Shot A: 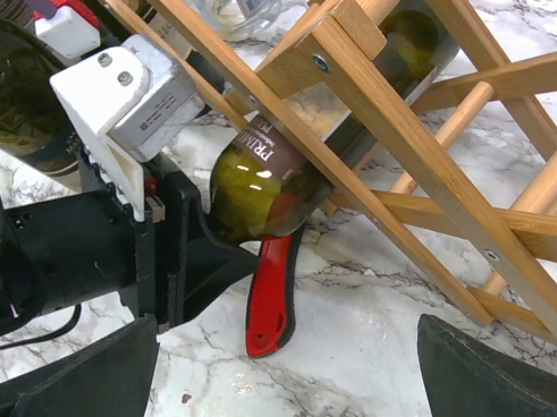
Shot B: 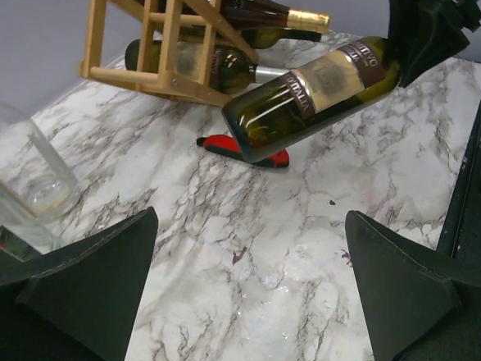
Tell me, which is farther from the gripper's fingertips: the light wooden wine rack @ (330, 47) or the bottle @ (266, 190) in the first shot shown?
the bottle

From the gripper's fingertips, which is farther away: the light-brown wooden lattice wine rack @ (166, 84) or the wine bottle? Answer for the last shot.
the light-brown wooden lattice wine rack

